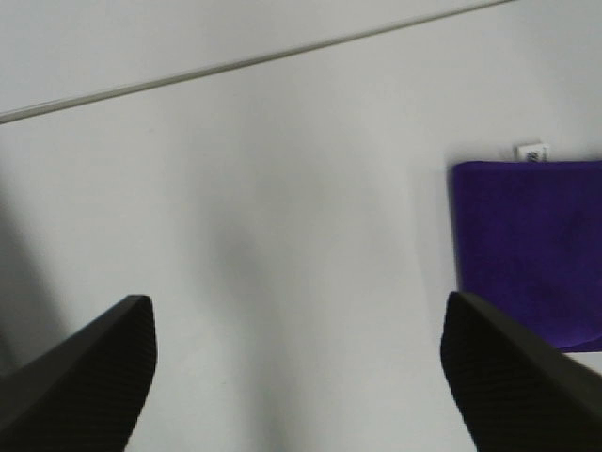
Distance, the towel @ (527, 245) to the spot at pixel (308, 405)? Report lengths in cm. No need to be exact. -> That's roughly 21 cm.
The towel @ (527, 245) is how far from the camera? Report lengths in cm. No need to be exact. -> 36 cm or so.
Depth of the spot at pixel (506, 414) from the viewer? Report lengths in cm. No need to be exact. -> Somewhere near 9 cm.
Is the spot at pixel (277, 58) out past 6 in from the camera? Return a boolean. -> true
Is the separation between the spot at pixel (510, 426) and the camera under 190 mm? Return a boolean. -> true
